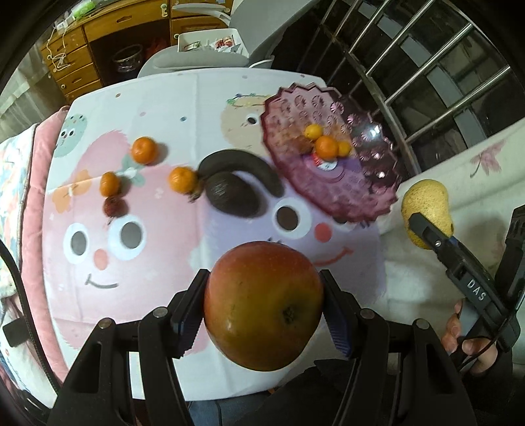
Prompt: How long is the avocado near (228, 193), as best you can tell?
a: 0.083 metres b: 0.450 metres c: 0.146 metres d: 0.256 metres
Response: a: 0.083 metres

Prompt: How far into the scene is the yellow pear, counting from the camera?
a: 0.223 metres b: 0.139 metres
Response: b: 0.139 metres

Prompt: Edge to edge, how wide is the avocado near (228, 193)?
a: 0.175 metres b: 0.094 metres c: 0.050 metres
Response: c: 0.050 metres

